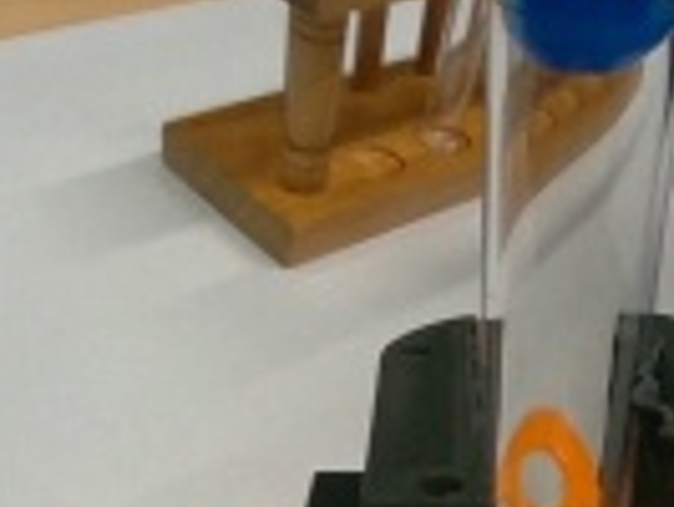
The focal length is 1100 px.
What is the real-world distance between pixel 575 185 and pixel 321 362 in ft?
0.758

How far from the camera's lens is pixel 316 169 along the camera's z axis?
1.091ft

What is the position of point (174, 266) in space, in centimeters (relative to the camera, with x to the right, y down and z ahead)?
(-4.6, 0.4, 32.5)

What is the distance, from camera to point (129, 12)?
50.5cm

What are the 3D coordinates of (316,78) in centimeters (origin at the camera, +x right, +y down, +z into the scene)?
(-0.5, -4.8, 31.6)

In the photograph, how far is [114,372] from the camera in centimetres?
28.6

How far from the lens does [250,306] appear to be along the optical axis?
31.4 cm

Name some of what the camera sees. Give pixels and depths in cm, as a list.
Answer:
- tube (580, 149): 6.9 cm

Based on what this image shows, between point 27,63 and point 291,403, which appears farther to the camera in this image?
point 27,63

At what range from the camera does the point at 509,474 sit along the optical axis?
0.264 feet

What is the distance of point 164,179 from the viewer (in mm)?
362

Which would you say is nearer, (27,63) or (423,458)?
(423,458)

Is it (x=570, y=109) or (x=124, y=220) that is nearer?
(x=570, y=109)

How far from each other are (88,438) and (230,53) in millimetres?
212

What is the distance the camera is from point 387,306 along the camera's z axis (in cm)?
32.0

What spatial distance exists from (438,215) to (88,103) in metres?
0.128

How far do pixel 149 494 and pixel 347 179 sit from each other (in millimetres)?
129

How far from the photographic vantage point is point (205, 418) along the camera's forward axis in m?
0.276
